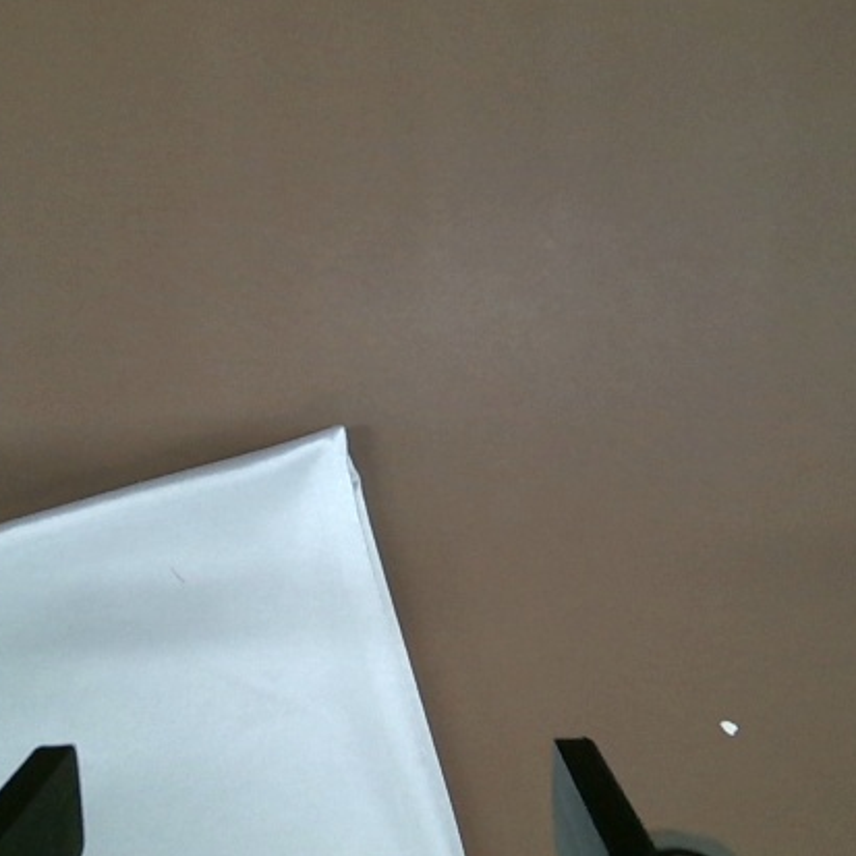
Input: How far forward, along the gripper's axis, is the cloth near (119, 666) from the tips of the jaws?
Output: ~287 millimeters
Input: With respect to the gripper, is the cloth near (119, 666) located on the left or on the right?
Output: left
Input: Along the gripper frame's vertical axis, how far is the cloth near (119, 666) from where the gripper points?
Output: 91 millimeters down
